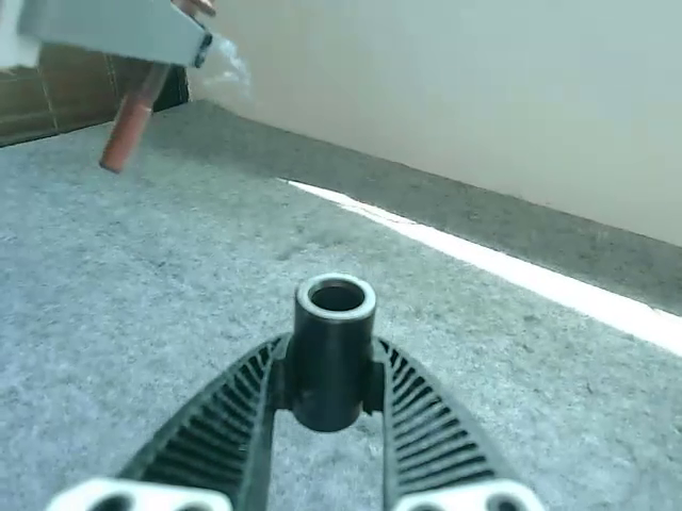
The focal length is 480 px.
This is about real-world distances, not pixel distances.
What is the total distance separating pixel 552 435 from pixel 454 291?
0.422 ft

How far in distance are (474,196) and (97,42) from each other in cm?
42.1

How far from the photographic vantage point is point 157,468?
0.08 m

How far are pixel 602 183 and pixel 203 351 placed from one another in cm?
37.4

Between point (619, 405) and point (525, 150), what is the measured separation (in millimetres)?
275

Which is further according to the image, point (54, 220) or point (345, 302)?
point (54, 220)

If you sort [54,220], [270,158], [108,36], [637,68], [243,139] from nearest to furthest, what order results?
[108,36], [637,68], [54,220], [270,158], [243,139]

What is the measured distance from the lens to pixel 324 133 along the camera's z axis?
62.1 centimetres

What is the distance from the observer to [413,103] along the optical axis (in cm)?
52.5

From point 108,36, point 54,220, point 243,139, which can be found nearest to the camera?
point 108,36

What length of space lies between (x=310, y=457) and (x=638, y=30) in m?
0.40

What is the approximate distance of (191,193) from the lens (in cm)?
49.0

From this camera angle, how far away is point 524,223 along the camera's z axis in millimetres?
449

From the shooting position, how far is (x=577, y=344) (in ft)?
1.03

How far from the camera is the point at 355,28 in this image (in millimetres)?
532

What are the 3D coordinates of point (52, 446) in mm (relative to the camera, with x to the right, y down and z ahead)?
(-152, 96, 243)

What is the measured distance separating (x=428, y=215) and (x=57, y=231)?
1.093 feet

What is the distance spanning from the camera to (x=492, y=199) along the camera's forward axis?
0.49 m

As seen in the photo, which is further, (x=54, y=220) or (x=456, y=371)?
(x=54, y=220)

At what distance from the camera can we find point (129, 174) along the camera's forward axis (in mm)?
527

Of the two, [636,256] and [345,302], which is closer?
[345,302]

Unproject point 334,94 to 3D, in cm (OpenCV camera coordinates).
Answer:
(-2.4, -19.8, 58.7)

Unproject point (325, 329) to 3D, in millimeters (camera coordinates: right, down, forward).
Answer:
(-6, 16, 108)
